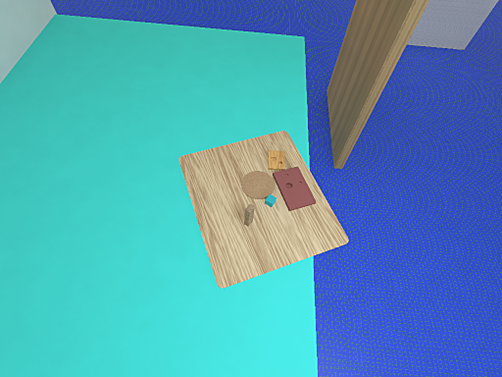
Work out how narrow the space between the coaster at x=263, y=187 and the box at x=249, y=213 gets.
6.6 cm
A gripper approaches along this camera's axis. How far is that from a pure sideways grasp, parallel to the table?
58°
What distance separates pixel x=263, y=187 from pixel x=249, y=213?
15.7 cm
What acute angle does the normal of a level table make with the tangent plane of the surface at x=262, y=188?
90°
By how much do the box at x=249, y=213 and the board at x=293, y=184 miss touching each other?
10.9 cm
